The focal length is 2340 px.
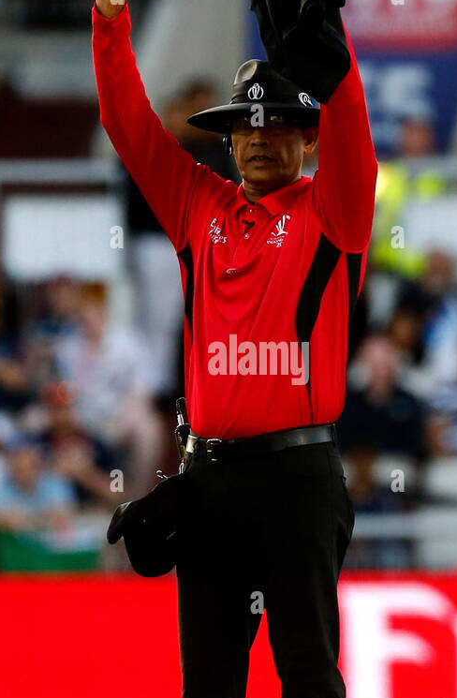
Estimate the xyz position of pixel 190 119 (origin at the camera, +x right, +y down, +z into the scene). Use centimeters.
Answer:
(-12, -73, 743)

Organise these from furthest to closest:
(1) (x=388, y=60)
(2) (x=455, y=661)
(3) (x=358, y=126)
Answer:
(1) (x=388, y=60)
(2) (x=455, y=661)
(3) (x=358, y=126)

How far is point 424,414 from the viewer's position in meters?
15.6

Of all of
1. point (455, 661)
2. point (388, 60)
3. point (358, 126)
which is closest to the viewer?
point (358, 126)

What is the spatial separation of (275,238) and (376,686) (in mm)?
7525

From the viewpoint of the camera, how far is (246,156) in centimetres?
722

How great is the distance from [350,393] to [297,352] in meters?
8.75

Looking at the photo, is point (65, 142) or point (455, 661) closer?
point (455, 661)

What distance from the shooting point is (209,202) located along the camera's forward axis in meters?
7.40

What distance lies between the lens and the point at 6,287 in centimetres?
1688

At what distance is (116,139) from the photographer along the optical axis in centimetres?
744

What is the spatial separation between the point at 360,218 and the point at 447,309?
9.35 meters

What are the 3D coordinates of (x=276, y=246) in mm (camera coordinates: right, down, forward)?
(147, -310, 7129)

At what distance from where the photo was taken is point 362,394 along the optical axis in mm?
15643

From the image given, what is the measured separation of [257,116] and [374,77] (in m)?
11.4

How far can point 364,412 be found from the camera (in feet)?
51.1

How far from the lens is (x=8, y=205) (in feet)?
56.7

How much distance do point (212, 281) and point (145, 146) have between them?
52 centimetres

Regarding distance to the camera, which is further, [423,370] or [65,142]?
[65,142]

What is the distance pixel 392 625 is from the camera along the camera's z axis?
564 inches

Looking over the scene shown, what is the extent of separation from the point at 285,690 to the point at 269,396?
0.89m

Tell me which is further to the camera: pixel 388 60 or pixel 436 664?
pixel 388 60

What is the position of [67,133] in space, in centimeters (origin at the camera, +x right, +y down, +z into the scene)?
(-139, -186, 2033)
